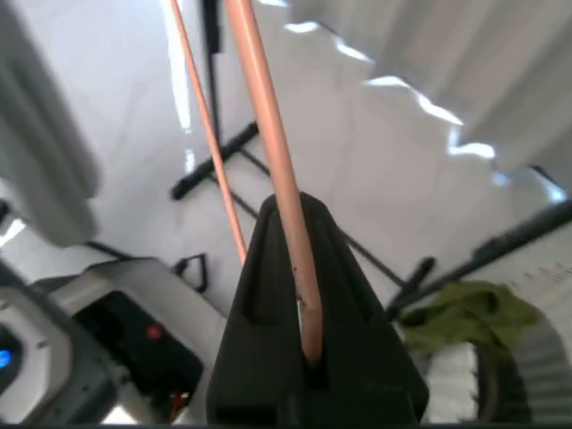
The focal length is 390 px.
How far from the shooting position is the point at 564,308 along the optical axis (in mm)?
853

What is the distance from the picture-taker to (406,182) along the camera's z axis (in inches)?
53.89

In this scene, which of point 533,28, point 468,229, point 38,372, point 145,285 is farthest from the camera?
point 468,229

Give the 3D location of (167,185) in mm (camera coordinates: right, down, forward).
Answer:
(-397, -97, 1261)

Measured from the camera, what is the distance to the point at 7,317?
0.370m

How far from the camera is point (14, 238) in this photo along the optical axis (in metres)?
1.124

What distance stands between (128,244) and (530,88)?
127.7 centimetres

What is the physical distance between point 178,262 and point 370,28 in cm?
107.1

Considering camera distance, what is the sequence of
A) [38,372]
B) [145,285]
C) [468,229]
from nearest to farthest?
[38,372]
[145,285]
[468,229]

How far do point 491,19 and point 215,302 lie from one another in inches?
44.63

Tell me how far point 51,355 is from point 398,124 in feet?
4.444

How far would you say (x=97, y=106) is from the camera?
1356 mm

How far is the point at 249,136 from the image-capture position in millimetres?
1353

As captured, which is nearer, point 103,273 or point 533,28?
point 103,273

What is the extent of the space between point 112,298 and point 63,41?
3.878 ft

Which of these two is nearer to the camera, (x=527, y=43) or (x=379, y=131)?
(x=527, y=43)

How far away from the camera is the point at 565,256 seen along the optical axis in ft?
4.335

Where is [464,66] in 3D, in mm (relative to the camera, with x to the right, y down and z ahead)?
(572, -481, 1289)

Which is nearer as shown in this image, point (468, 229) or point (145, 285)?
point (145, 285)

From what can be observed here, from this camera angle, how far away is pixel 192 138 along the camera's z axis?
134.1 centimetres

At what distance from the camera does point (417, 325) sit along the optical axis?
773 millimetres

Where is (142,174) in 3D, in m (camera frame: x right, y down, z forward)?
(-0.485, -0.134, 1.265)

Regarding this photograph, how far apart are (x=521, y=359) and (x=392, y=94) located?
3.229ft
